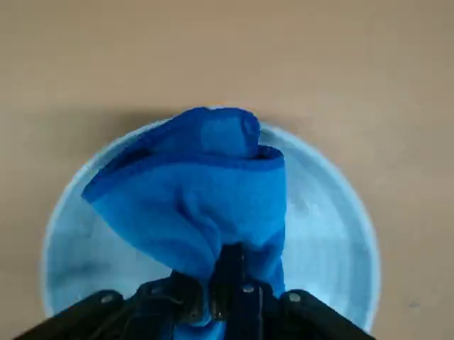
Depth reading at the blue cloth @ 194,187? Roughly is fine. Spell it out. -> One hundred thirty-eight millimetres
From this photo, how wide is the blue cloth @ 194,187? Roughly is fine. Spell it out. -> One hundred four millimetres
